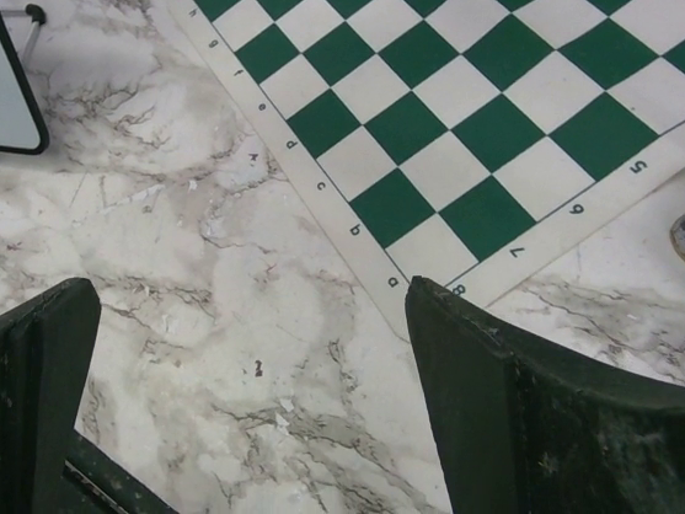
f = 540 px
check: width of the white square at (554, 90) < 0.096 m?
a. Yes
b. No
a
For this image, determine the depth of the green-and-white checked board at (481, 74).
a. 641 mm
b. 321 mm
b
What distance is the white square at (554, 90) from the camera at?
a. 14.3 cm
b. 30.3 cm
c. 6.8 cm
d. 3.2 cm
b
